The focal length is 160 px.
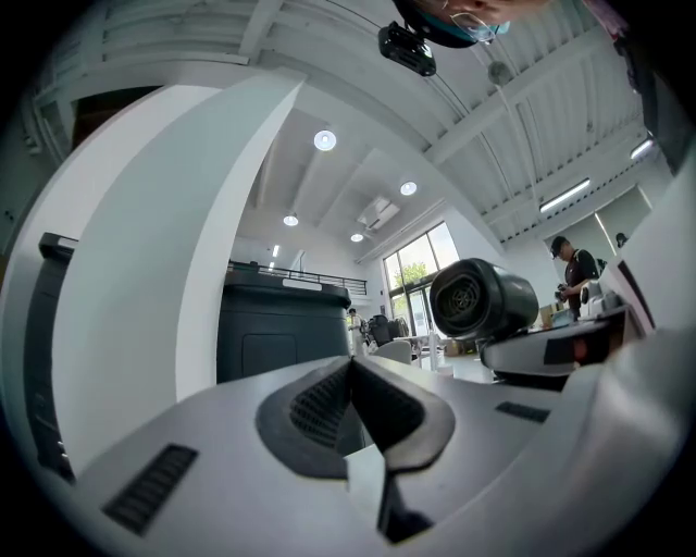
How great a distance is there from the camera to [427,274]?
16.679 feet

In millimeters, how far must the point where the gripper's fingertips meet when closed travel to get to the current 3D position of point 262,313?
406

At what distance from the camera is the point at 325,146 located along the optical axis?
123.47 inches

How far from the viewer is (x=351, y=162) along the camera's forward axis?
384.7cm

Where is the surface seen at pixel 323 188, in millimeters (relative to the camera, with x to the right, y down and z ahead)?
(-749, -2729, 4629)

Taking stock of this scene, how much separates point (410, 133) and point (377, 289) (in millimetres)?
5791

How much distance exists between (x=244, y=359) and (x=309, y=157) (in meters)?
4.88

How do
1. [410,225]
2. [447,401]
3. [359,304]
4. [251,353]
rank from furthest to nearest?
1. [359,304]
2. [410,225]
3. [251,353]
4. [447,401]

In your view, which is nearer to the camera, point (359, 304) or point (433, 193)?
point (433, 193)

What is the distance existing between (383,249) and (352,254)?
4.543ft

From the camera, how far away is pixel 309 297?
538 millimetres

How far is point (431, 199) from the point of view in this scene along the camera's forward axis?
4.42 m

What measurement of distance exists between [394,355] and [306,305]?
526mm

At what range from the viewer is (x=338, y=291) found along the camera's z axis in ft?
1.80

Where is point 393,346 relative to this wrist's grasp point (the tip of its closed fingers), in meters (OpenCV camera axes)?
(0.216, 0.289, 0.651)

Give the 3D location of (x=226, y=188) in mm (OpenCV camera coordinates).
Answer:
(-200, -147, 214)

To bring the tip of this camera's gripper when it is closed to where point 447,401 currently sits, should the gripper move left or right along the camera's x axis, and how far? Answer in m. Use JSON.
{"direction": "right", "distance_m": 0.029}

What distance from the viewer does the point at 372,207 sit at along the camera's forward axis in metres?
5.03

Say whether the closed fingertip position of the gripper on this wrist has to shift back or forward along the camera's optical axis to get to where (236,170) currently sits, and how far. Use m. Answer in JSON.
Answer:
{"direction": "forward", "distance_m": 0.121}

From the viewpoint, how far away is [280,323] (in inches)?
17.54

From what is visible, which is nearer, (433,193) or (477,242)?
(477,242)

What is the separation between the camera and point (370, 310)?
265.01 inches

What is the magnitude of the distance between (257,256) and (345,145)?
4.50 meters

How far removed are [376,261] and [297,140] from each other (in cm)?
517.7

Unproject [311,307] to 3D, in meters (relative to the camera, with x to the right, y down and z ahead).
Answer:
(-0.121, 0.099, 0.531)

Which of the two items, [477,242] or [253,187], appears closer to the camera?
[477,242]

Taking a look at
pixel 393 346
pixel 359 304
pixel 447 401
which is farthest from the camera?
pixel 359 304
